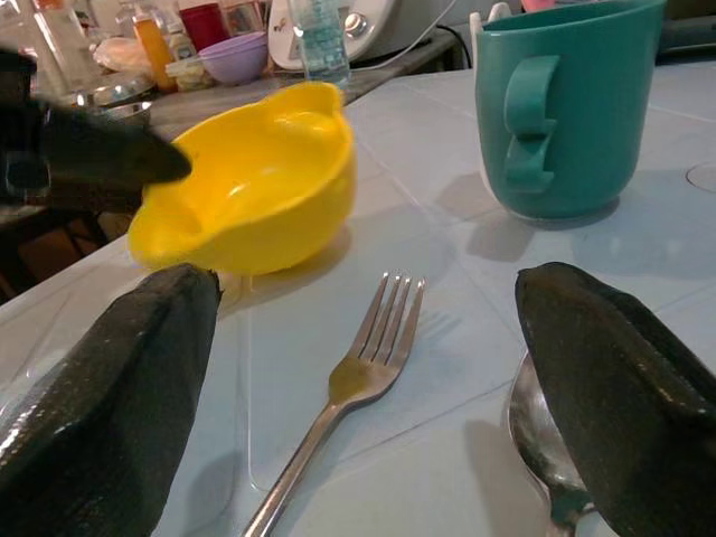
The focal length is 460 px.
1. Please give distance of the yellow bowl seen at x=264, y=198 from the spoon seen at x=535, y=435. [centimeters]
It's about 21.0 cm.
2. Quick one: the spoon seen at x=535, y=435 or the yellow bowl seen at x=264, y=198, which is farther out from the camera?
The yellow bowl is the farther one.
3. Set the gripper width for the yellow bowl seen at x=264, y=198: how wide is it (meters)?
Looks like 0.110 m.
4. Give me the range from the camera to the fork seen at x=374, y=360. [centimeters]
Depth: 16.7 cm.
